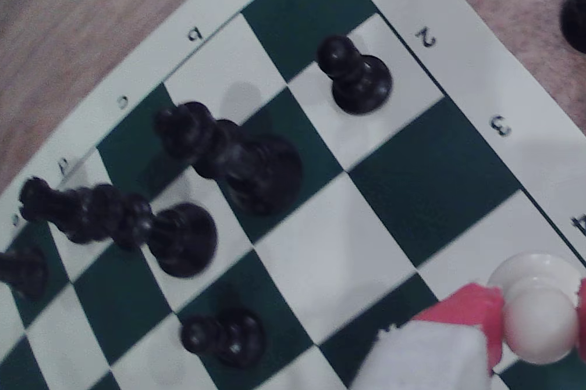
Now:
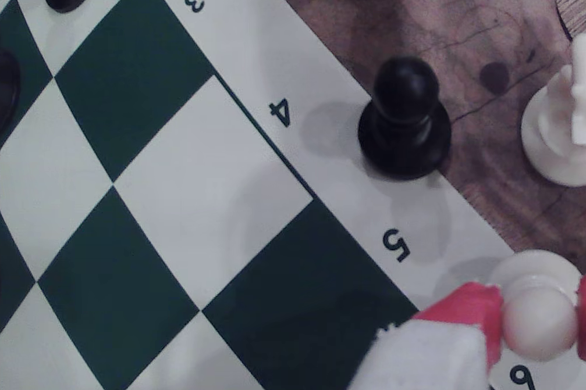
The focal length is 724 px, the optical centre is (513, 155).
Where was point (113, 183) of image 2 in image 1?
[417, 270]
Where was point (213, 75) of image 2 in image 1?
[520, 190]
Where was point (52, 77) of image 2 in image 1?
[344, 171]
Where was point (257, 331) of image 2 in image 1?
out of view
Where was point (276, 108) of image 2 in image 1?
[577, 222]
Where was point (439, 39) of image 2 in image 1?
out of view
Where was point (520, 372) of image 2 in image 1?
out of view
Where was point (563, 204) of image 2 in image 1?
out of view
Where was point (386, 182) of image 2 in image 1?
out of view
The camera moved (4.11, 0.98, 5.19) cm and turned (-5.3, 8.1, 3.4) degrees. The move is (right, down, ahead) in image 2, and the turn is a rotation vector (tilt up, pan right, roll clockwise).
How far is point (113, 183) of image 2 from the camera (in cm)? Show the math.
Same point in image 1: (417, 270)
Lens distortion: too large to triangulate
Depth ≈ 14.3 cm
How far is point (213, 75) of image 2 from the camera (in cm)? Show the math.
Same point in image 1: (520, 190)
Lens distortion: too large to triangulate
Depth ≈ 14.7 cm
